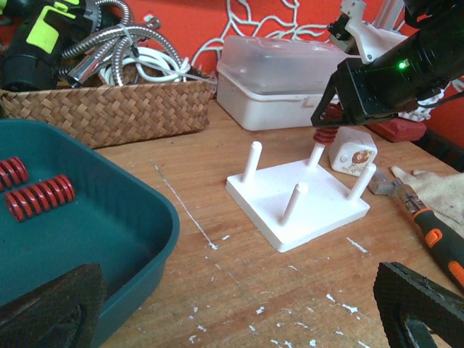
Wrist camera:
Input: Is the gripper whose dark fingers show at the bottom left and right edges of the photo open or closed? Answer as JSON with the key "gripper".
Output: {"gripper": "open"}
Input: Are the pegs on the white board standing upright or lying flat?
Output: Standing upright
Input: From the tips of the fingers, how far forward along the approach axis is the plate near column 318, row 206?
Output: around 9.3 in
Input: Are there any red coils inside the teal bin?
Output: Yes, there are
